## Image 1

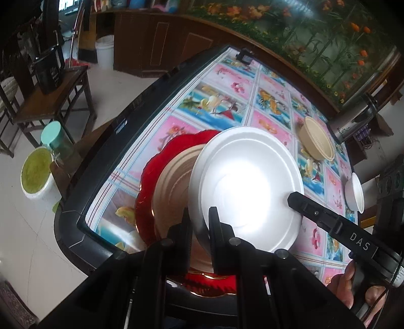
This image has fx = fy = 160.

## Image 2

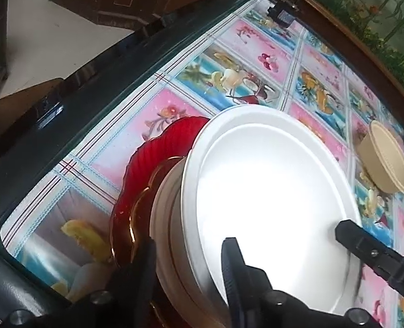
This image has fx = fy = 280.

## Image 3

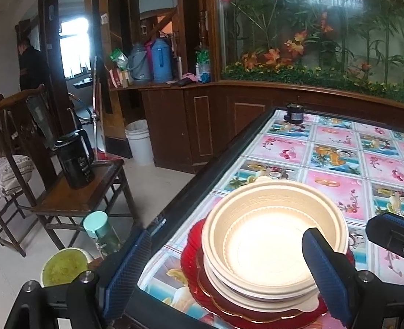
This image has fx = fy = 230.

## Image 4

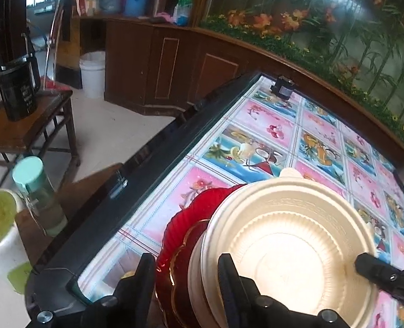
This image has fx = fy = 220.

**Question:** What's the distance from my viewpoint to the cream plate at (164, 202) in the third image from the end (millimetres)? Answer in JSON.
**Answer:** {"result_mm": 141}

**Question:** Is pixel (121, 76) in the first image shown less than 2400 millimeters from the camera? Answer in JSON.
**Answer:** {"result": true}

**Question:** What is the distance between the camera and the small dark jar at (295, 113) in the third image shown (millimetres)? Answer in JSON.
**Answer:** {"result_mm": 669}

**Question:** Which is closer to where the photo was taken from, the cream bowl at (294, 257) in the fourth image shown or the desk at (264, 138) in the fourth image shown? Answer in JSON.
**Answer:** {"result": "cream bowl"}

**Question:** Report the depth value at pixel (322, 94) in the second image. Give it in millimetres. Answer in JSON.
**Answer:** {"result_mm": 469}

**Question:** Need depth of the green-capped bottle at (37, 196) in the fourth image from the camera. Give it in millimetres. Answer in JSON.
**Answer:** {"result_mm": 311}

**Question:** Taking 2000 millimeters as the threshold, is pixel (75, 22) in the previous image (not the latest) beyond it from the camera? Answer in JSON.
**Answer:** {"result": true}

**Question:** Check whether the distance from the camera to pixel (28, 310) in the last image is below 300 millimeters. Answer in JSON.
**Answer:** {"result": true}

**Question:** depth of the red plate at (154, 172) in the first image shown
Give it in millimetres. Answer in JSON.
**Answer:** {"result_mm": 154}

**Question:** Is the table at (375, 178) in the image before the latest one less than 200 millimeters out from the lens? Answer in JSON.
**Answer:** {"result": false}

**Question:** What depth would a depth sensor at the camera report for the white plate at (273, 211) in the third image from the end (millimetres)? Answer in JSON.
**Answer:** {"result_mm": 189}

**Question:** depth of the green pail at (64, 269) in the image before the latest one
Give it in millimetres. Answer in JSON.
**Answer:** {"result_mm": 684}

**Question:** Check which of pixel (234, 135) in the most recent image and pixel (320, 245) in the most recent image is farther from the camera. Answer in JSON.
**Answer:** {"result": "pixel (234, 135) in the most recent image"}

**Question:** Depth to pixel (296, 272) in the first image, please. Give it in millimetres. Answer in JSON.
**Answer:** {"result_mm": 52}

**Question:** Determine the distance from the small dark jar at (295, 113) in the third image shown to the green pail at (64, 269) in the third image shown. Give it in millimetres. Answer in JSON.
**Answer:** {"result_mm": 1007}

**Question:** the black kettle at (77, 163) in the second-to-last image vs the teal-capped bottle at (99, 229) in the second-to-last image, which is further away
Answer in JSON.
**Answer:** {"result": "black kettle"}

